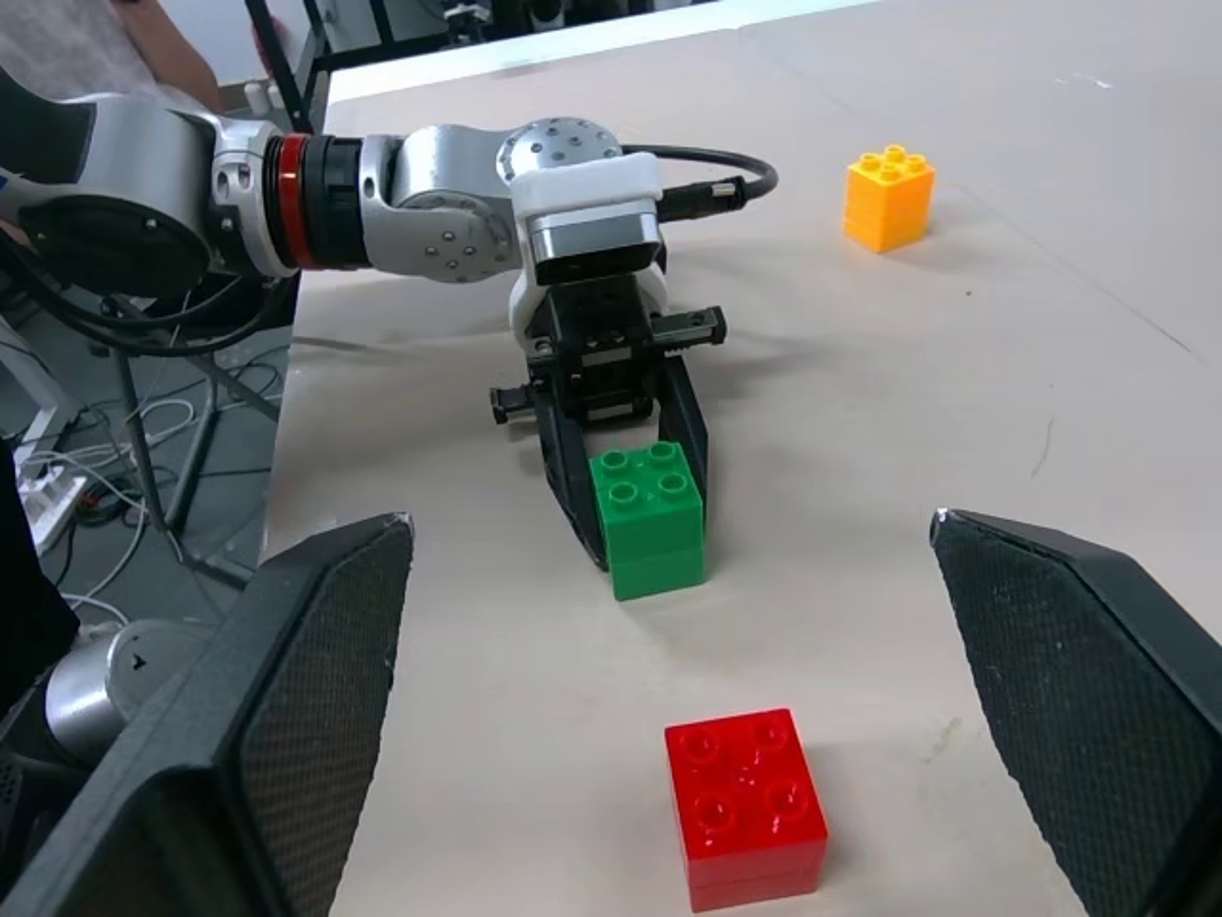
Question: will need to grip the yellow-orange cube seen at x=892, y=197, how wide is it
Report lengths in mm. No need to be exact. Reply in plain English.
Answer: Around 42 mm across.

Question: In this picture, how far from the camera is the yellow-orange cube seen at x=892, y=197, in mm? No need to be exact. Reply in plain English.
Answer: Close to 374 mm.

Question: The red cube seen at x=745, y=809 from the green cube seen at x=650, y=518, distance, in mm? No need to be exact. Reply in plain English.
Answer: 88 mm

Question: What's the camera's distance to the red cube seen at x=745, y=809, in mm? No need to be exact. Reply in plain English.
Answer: 169 mm from the camera.

